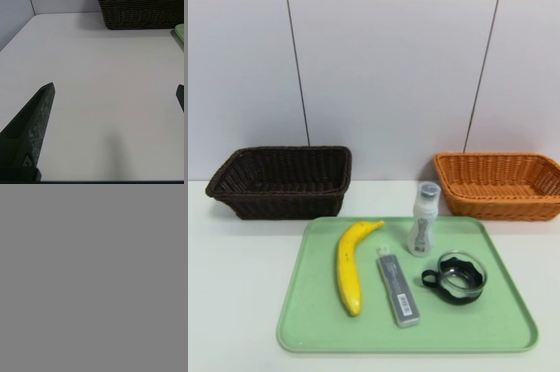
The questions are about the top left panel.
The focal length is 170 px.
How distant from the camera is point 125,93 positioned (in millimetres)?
263

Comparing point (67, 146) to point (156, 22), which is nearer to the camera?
point (67, 146)

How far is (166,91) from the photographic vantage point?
0.258 m

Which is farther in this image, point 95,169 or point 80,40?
point 80,40

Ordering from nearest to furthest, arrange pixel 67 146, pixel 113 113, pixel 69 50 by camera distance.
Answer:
1. pixel 67 146
2. pixel 113 113
3. pixel 69 50

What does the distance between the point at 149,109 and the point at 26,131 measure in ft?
0.631

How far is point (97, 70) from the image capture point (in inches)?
12.47

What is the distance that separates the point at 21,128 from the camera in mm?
81

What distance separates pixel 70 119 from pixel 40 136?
0.138 meters

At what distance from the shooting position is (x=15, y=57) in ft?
1.239

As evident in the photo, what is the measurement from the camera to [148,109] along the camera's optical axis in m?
0.233

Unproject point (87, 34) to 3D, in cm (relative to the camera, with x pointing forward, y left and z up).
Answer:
(44.5, 1.1, 15.5)

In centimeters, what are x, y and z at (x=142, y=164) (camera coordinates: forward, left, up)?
(17.6, -5.5, -7.9)

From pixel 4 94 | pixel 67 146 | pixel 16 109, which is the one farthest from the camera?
pixel 4 94

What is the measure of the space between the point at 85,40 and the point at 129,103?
24.1 centimetres

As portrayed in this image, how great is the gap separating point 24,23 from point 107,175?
21.27 inches

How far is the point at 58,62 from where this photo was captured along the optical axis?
348mm

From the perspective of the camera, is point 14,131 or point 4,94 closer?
point 14,131

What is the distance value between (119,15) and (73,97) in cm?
27.3

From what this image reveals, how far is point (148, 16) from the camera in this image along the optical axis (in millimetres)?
414

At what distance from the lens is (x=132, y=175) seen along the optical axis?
16.9 cm

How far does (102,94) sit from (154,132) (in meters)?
0.099

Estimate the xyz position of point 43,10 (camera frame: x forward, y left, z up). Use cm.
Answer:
(59.2, 17.1, 28.7)
